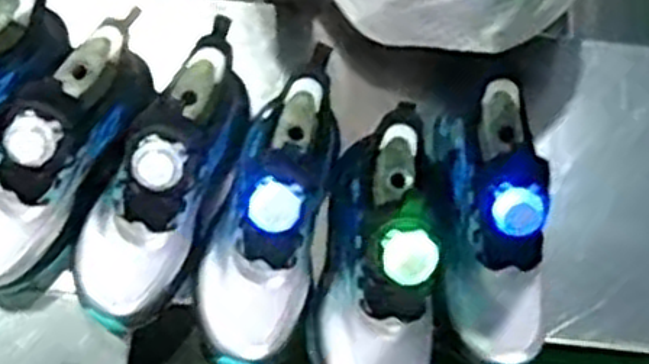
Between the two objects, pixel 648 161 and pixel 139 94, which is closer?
pixel 139 94

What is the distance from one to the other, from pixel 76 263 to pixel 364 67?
10.28 inches

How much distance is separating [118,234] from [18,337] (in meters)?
0.105

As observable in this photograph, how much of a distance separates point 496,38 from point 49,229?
12.39 inches

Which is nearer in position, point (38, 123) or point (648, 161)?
point (38, 123)

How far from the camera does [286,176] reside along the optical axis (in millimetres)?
608

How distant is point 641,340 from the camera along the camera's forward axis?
0.703 metres

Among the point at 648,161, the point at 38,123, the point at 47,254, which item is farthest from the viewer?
the point at 648,161

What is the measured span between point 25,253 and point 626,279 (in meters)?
0.420

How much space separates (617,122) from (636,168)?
37mm

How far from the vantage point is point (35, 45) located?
66.2 cm

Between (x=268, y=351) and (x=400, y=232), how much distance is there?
4.62 inches

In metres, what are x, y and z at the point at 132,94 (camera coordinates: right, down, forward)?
(-0.131, -0.059, 0.667)

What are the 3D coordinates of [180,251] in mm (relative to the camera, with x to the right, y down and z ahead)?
(-94, 45, 645)

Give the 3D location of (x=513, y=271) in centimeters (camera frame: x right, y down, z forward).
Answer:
(12.3, 5.8, 65.2)

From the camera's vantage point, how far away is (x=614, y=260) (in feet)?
2.377

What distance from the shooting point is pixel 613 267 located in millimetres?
723

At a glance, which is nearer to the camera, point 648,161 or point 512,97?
point 512,97

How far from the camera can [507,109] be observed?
2.119 feet

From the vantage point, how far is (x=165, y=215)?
0.637 m

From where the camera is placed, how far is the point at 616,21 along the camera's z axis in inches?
29.92

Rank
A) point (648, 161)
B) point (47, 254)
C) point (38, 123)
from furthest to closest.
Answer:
point (648, 161) > point (47, 254) > point (38, 123)

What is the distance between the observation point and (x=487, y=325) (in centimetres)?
66.1
